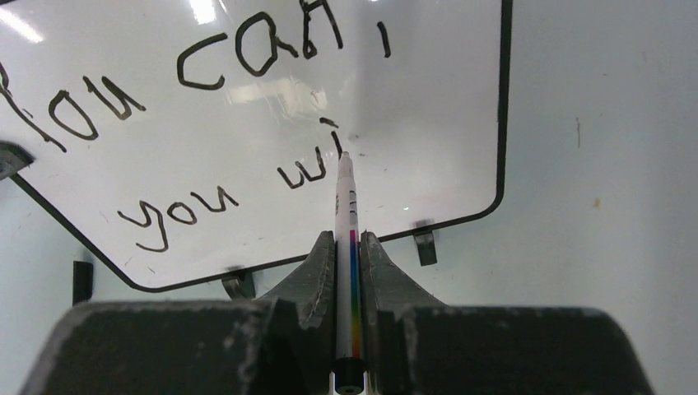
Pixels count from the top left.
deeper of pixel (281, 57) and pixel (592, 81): Pixel (592, 81)
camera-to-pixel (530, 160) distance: 28.5 cm
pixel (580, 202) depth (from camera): 27.6 cm
